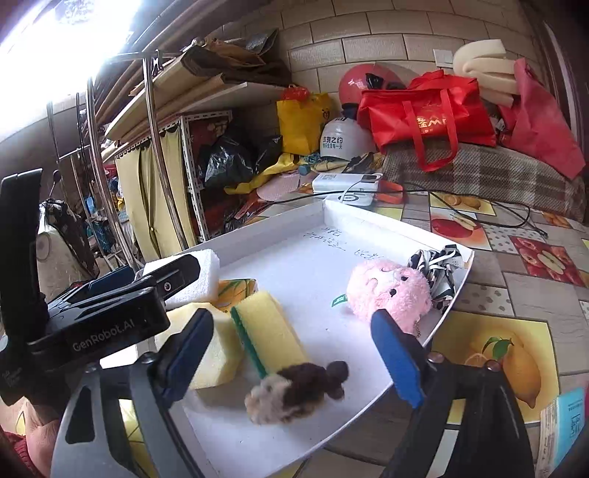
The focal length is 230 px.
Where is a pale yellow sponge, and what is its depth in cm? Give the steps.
Pixel: (267, 317)
Opposite edges: (250, 343), (289, 323)
Size in the image = √((289 - 250)² + (343 - 323)²) = 44 px
Physical size ≈ 2.9 cm
Distance from the camera = focal length · physical size / size in the image = 230 · 2.9 / 44 = 15.2 cm
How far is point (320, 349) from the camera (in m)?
0.17
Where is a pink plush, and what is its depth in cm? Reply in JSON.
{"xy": [379, 282], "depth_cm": 16.9}
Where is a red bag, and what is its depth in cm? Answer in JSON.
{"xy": [440, 103], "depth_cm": 40.7}
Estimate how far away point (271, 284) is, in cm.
25.1
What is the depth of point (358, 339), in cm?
17.2
